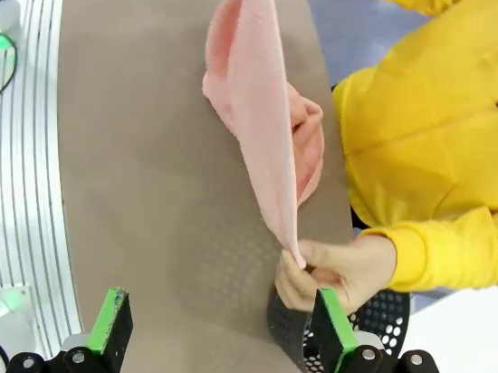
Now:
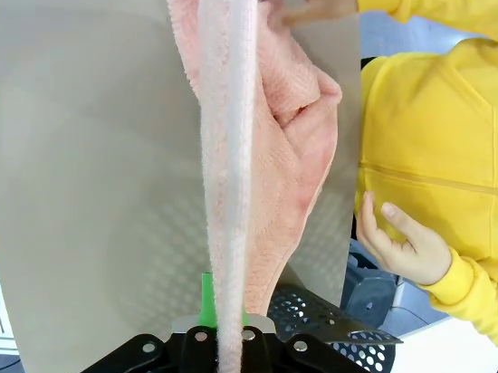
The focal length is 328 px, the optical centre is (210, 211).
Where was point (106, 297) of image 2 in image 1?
[169, 290]
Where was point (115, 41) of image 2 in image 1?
[158, 94]
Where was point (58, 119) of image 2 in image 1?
[122, 152]
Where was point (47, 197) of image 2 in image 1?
[118, 211]
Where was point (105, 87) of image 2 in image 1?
[155, 127]
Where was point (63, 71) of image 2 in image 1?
[123, 117]
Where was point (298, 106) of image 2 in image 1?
[292, 123]
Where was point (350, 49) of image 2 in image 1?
[321, 82]
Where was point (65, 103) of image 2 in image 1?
[127, 140]
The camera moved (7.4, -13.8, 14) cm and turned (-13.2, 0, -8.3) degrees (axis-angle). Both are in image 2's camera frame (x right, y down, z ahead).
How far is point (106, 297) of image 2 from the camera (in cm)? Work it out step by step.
Match in image 1: (169, 290)
Lens distortion: too large to triangulate
Depth by eye ≈ 47.8 cm
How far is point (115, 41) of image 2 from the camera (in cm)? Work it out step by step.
Match in image 1: (158, 94)
Lens distortion: too large to triangulate
Depth by eye ≈ 40.1 cm
